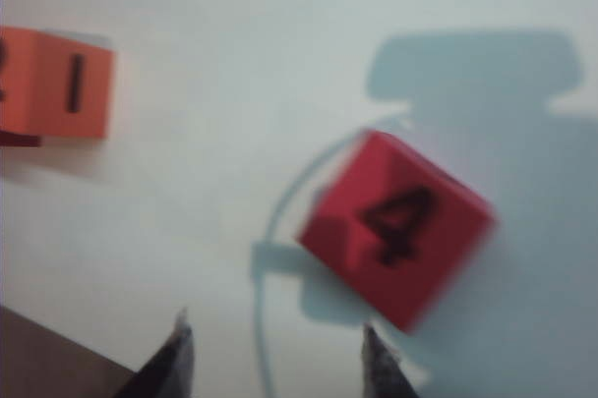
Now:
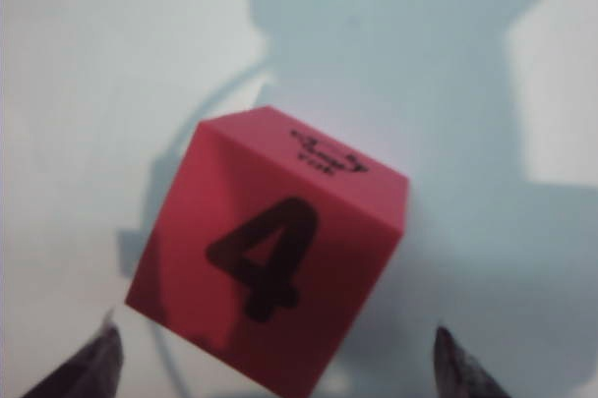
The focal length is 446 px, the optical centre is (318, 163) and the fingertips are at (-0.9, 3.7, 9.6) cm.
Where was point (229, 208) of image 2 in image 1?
[382, 189]
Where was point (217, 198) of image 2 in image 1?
[376, 181]
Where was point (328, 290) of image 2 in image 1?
[434, 251]
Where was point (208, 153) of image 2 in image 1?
[376, 151]
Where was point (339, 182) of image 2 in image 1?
[453, 184]
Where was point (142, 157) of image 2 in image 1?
[293, 160]
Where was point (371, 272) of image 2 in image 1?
[465, 243]
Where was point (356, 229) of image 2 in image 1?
[460, 213]
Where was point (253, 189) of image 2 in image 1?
[400, 179]
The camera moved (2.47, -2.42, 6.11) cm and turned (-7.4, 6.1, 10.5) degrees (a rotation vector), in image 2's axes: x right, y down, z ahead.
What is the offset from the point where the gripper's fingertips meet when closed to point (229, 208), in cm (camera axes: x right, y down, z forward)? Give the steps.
Match in image 1: (382, 189)
Lens distortion: small
With the camera's turn undone = (382, 189) rotated by (7.4, -6.1, -10.5) degrees = (333, 124)
Disparity in x = 333 - 229 = 104 px
Pixels from centre = 333 - 318 = 15 px
Depth = (focal length * move right - pixels from centre * move ahead) / disparity = (446 * 2.47 - 15 * 6.11) / 104 = (1101.62 - 91.65) / 104 = 1009.97 / 104 = 9.7 cm
Right of the camera = (x - centre x) * depth / focal length = (229 - 318) * 9.7 / 446 = -1.9 cm
Down from the camera = (y - centre y) * depth / focal length = (208 - 163) * 9.7 / 446 = 1.0 cm
Offset = (right, down, depth) - fingertips = (-1.9, 1.0, 9.7) - (-0.9, 3.7, 9.6) = (-1.0, -2.7, 0.1) cm
Would the fingertips close on that exact spot? no
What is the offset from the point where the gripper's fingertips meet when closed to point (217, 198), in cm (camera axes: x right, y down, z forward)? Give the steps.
Match in image 1: (376, 181)
Lens distortion: small
With the camera's turn undone = (376, 181) rotated by (7.4, -6.1, -10.5) degrees = (326, 117)
Disparity in x = 326 - 217 = 109 px
Pixels from centre = 326 - 318 = 8 px
Depth = (focal length * move right - pixels from centre * move ahead) / disparity = (446 * 2.47 - 8 * 6.11) / 109 = (1101.62 - 48.88) / 109 = 1052.74 / 109 = 9.7 cm
Right of the camera = (x - centre x) * depth / focal length = (217 - 318) * 9.7 / 446 = -2.2 cm
Down from the camera = (y - centre y) * depth / focal length = (198 - 163) * 9.7 / 446 = 0.8 cm
Offset = (right, down, depth) - fingertips = (-2.2, 0.8, 9.7) - (-0.9, 3.7, 9.6) = (-1.3, -2.9, 0.1) cm
Would the fingertips close on that exact spot? no
